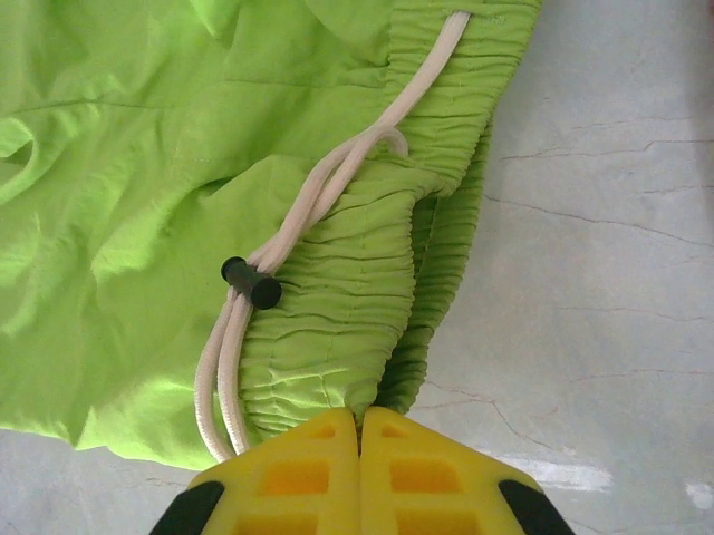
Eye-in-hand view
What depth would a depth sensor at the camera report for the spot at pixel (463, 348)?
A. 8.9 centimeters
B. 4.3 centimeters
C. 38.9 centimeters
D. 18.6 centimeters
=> D.
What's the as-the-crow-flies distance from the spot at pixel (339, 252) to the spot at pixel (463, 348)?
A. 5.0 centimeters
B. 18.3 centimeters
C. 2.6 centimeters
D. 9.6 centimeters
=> D.
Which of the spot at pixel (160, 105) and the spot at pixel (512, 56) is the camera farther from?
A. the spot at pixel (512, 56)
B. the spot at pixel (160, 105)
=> B.
